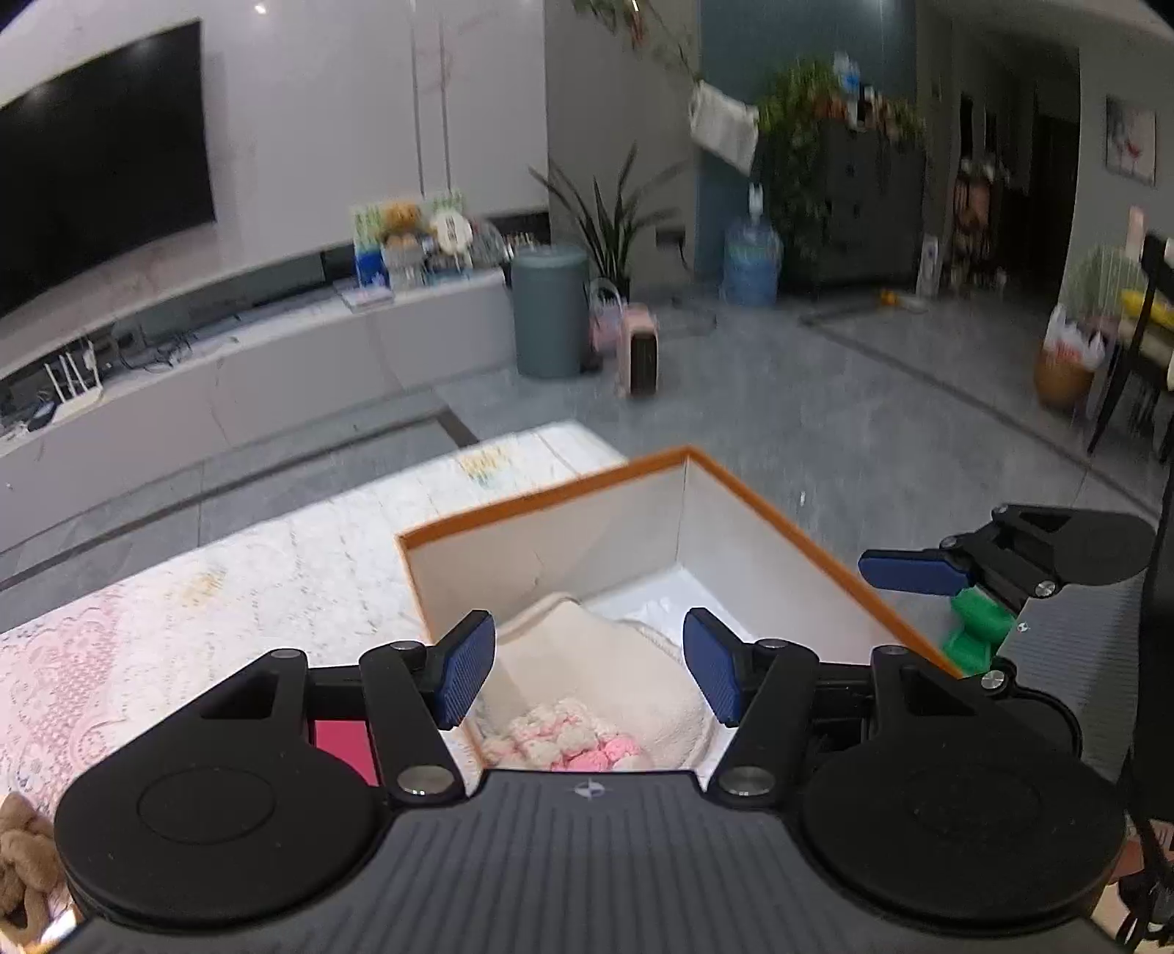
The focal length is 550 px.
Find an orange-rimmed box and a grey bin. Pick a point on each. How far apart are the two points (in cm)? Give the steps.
Orange-rimmed box: at (654, 538), depth ≈ 41.5 cm
Grey bin: at (548, 276), depth ≈ 153.4 cm
Difference in the image plane ≈ 69.7 cm
Depth difference = 153.4 - 41.5 = 111.9 cm
Total distance = √(difference in the image plane² + depth difference²) = √(69.7² + 111.9²) = 131.8 cm
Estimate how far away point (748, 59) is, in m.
1.928
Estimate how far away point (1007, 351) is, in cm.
214.5
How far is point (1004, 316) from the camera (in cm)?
272.7
